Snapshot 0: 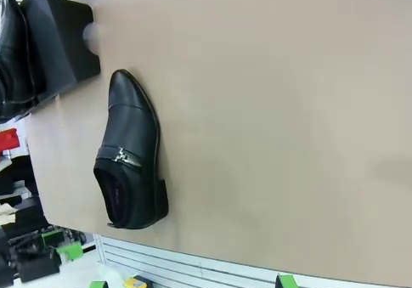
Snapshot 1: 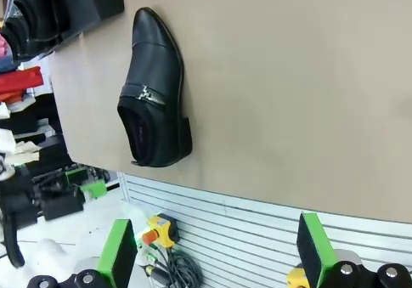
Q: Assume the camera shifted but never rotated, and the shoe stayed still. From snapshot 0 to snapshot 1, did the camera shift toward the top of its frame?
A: No.
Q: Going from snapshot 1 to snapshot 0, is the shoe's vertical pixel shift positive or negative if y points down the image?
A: Positive.
